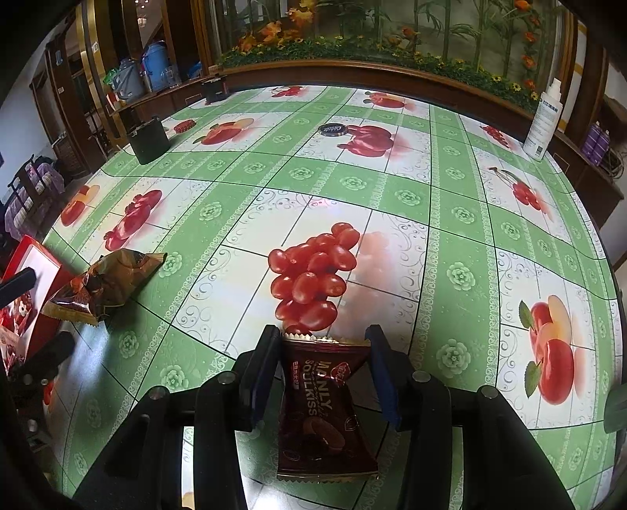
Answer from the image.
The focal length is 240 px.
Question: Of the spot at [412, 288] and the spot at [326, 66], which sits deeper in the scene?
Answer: the spot at [326, 66]

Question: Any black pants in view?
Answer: no

